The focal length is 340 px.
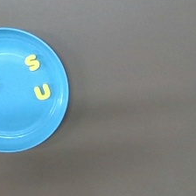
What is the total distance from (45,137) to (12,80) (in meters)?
0.105

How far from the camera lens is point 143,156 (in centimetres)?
58.4

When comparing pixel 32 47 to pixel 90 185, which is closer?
pixel 32 47

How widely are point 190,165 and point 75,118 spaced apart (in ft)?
0.696

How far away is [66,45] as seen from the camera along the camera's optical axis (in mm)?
536

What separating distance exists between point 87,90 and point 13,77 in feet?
0.398

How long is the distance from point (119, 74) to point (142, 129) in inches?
3.90

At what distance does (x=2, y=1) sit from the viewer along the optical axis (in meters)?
0.513

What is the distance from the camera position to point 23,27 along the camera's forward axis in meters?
0.524

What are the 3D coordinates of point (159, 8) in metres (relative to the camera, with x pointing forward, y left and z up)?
(0.538, -0.093, 0.138)

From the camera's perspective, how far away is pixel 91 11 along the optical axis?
529 mm

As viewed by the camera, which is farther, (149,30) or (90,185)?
(90,185)

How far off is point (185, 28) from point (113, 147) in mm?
223

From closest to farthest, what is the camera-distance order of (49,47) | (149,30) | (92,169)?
(49,47), (149,30), (92,169)

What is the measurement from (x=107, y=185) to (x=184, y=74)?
22.8 centimetres

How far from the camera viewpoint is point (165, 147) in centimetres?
58.4

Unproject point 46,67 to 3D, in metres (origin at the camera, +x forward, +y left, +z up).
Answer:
(0.531, 0.081, 0.048)

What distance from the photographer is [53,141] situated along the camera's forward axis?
564mm

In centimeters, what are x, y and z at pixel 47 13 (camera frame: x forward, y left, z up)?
(52.3, 7.9, 13.1)

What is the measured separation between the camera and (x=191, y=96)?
571 mm

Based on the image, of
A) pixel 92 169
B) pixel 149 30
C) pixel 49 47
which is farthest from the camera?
pixel 92 169

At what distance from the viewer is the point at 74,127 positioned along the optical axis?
1.846ft

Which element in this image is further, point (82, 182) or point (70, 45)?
point (82, 182)
